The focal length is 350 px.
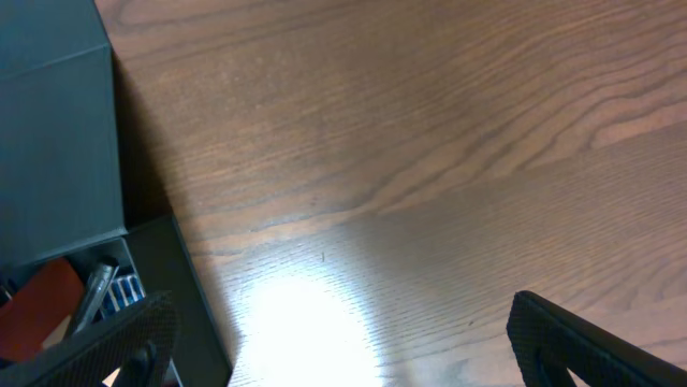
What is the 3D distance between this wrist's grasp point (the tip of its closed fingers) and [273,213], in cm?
26.0

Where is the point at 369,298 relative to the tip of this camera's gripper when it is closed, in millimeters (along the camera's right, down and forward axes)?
(31, 75, 267)

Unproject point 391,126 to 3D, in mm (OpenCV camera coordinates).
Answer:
(49, -63, 337)

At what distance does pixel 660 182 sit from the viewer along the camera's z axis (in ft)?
1.157

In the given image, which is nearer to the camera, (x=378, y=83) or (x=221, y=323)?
(x=378, y=83)

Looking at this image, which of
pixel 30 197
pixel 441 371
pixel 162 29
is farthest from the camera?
pixel 441 371

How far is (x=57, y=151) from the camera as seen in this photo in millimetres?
290

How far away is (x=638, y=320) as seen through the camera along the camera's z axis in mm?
374

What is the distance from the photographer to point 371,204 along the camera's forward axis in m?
0.347

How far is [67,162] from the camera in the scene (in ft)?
0.933

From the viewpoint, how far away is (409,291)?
362 mm

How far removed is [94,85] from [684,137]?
56.5 cm

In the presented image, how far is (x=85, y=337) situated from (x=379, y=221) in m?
0.294

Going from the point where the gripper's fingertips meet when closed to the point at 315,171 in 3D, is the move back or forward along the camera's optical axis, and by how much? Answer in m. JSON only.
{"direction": "forward", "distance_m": 0.246}

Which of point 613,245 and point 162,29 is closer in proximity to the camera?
point 162,29

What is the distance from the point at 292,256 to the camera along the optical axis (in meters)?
0.353

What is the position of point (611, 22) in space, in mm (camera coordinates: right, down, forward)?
(259, -162, 329)

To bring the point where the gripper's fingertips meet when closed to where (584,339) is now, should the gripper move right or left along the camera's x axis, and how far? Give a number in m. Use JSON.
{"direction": "right", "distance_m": 0.049}

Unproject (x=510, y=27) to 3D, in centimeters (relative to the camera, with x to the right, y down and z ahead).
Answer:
(16.1, -15.6, 32.7)

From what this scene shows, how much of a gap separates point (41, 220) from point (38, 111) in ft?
0.346

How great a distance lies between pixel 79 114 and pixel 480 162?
0.369 metres

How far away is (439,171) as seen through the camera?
344 millimetres

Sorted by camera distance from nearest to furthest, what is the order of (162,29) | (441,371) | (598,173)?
1. (162,29)
2. (598,173)
3. (441,371)

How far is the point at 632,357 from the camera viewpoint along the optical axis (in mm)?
63

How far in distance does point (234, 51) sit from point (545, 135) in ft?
1.024

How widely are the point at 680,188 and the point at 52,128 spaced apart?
0.602 m

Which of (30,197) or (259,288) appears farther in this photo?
(259,288)
